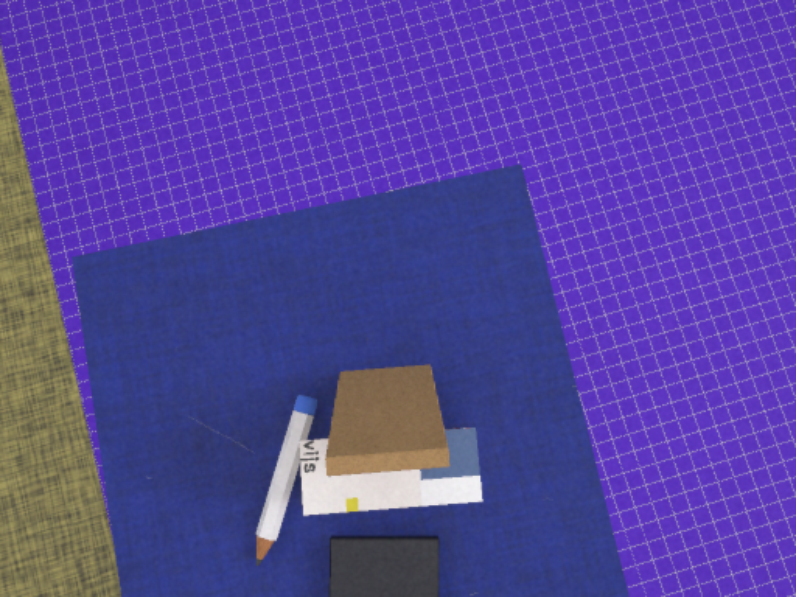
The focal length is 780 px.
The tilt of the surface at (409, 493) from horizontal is 0°.
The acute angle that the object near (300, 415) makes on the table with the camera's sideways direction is 74°.
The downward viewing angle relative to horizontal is 80°.
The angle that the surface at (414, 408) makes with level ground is 68°.
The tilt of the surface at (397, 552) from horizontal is 0°.
